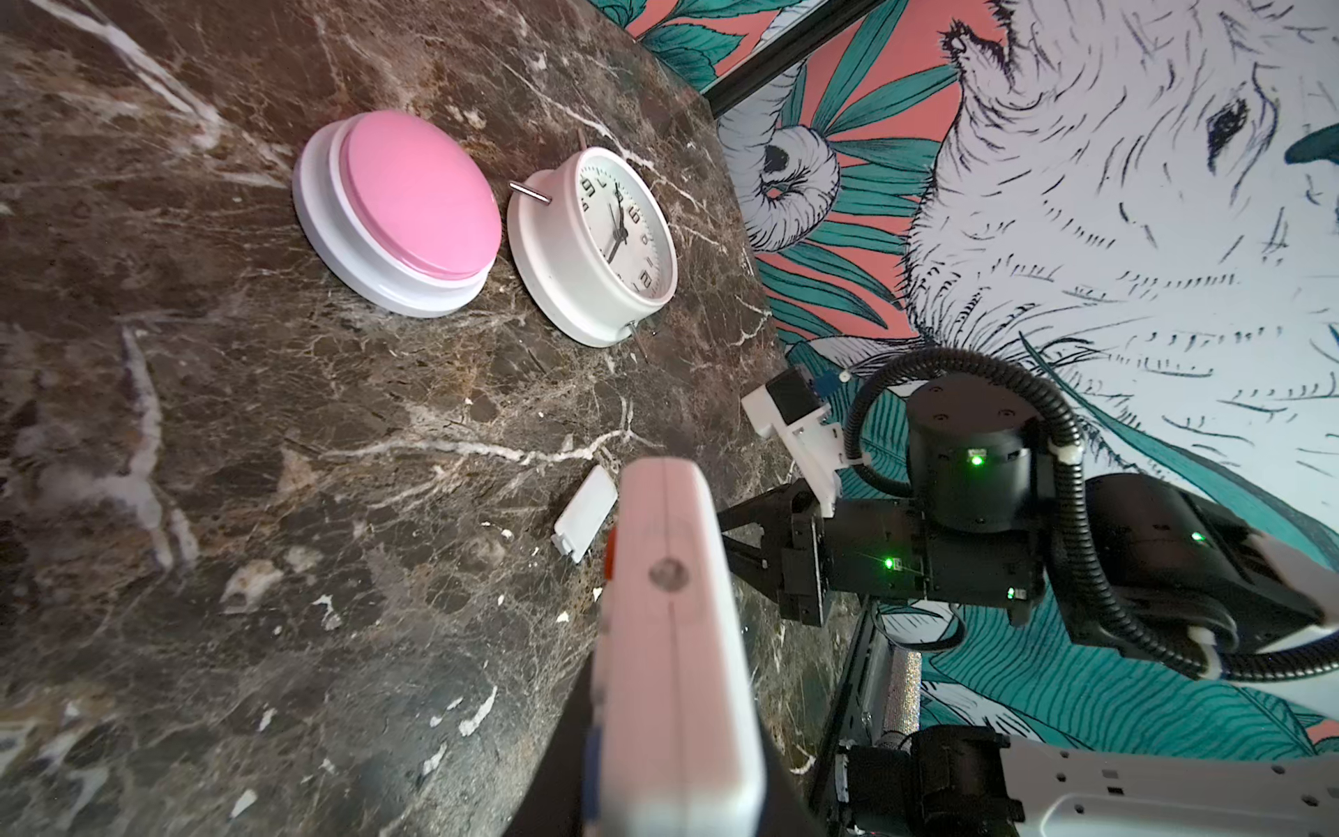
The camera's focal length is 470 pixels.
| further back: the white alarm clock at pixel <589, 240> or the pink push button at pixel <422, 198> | The white alarm clock |
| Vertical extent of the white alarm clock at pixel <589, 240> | 55 mm |
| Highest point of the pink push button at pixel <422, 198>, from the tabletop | 35 mm |
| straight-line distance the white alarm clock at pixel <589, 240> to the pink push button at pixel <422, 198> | 87 mm |
